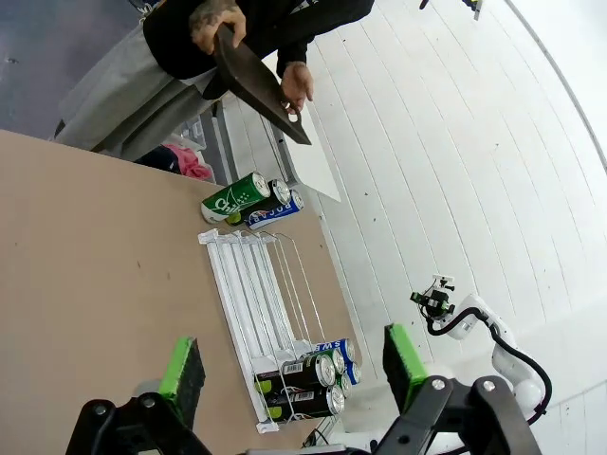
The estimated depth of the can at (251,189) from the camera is 58 cm.
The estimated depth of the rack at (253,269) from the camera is 71 cm.
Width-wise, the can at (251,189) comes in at 5 cm.
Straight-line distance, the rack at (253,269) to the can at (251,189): 20 cm.
